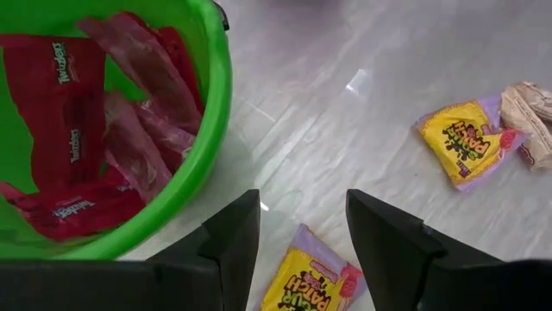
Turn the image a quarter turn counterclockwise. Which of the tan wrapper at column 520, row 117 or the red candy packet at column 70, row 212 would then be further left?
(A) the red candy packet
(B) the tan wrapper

(B)

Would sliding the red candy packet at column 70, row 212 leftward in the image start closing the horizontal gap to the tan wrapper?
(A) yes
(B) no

(B)

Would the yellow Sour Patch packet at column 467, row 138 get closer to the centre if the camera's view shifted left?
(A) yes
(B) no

(B)

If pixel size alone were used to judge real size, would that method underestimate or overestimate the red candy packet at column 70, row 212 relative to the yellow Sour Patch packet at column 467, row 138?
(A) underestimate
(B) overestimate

(B)

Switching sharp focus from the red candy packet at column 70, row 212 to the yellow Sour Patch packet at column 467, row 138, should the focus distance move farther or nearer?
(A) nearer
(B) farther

(B)

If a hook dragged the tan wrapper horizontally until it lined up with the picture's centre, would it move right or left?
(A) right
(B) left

(B)

